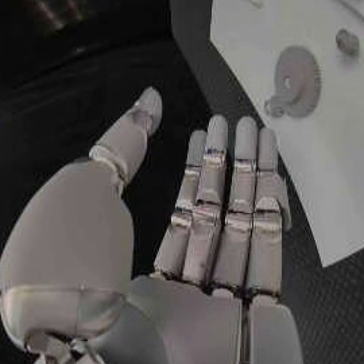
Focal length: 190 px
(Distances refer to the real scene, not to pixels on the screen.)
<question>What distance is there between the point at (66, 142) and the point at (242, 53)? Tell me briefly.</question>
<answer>The distance is about 0.779 m.</answer>
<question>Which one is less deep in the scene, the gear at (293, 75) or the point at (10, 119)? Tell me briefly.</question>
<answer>The gear at (293, 75) is nearer.</answer>
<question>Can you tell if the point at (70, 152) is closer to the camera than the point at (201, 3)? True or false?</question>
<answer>False</answer>
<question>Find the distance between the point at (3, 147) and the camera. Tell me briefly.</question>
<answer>Approximately 0.686 m.</answer>
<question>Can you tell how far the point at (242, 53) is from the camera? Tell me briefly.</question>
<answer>0.255 m.</answer>
